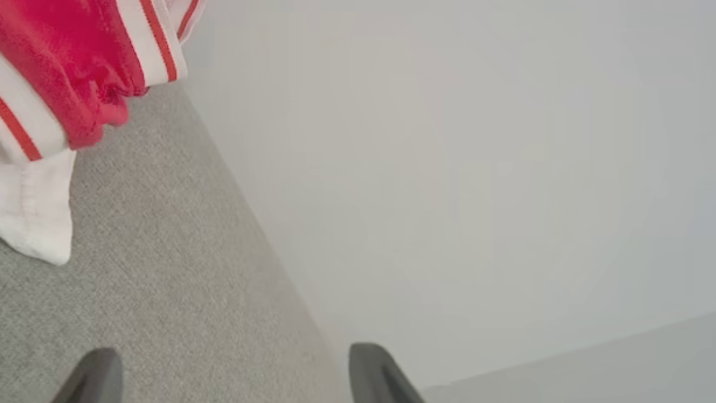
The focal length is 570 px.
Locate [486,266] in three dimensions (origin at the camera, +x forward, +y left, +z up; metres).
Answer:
(0.727, -0.150, -0.080)

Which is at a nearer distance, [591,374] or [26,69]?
[26,69]

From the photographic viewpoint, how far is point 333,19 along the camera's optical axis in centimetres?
56.8

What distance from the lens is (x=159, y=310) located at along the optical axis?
0.233m

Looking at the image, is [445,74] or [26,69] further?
[445,74]

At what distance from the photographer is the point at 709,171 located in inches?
26.45

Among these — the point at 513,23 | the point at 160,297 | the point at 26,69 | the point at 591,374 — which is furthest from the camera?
the point at 591,374

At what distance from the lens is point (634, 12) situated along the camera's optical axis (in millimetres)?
593

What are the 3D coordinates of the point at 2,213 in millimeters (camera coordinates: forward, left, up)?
(164, 111, -3)

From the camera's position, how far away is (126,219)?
237 mm

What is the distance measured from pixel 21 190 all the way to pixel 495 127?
53.1 centimetres

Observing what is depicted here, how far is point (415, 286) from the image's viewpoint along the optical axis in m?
0.737

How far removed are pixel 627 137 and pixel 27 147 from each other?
0.618 metres

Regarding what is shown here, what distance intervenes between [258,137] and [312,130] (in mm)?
57

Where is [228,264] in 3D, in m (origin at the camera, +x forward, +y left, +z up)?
(0.320, 0.073, -0.035)

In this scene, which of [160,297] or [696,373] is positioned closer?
[160,297]

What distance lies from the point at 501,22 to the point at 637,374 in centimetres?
50.6

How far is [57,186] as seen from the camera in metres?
0.188

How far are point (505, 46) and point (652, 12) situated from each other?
129mm

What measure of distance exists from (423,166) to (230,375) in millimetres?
423

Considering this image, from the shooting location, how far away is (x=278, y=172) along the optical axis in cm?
64.1

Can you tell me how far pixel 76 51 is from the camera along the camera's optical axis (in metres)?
0.179

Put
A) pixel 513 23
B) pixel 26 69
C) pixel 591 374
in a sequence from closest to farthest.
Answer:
pixel 26 69
pixel 513 23
pixel 591 374
